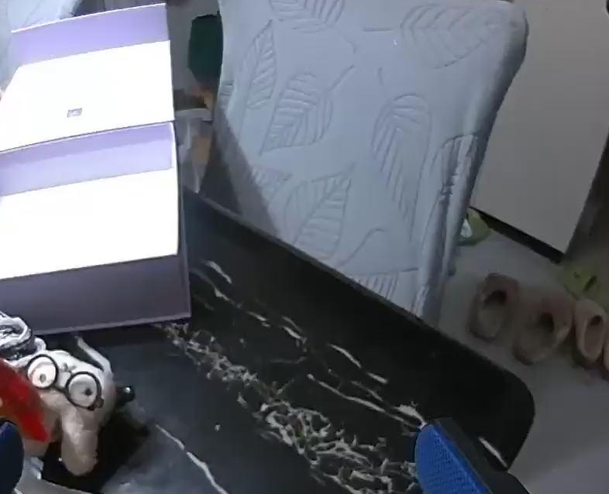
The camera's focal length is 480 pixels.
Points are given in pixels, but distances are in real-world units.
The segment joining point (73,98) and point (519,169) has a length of 141 centimetres.
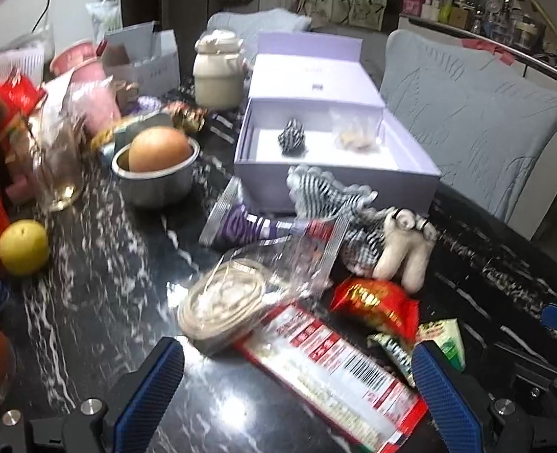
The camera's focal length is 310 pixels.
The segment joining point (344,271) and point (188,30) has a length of 358 centimetres.
